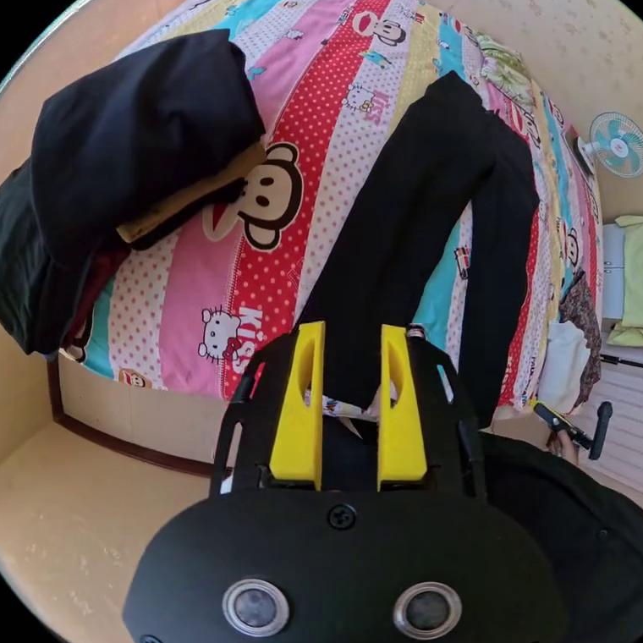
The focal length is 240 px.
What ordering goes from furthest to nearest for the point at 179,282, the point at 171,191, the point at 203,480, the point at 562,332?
the point at 203,480
the point at 562,332
the point at 179,282
the point at 171,191

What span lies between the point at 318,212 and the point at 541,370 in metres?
0.889

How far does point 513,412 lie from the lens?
1.876 ft

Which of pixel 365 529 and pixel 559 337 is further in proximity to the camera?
pixel 559 337

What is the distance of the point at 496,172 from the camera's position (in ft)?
1.510

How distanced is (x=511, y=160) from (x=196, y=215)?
2.881 feet

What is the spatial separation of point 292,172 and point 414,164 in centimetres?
25.7

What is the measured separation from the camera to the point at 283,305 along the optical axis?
414 mm

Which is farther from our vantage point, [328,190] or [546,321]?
[546,321]

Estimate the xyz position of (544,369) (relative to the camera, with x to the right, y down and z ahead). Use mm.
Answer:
(787, 165, 597)

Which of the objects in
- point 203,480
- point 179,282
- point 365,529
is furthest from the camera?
point 203,480

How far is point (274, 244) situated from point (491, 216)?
0.550 meters

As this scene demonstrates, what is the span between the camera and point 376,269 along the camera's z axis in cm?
42.8

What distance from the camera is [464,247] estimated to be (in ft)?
1.654

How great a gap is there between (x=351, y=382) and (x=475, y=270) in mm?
422

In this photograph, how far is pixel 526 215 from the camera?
0.510 m

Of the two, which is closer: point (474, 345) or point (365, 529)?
point (365, 529)

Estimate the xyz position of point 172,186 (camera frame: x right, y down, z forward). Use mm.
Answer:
(-190, -166, 240)

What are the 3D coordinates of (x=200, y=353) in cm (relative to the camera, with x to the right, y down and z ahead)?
(-21.5, 5.3, 39.3)

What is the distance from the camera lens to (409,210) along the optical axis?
435 millimetres

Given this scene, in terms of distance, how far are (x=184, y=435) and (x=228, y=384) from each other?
0.889 meters

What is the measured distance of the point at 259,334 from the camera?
408mm

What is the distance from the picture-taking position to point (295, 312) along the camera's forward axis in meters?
0.418
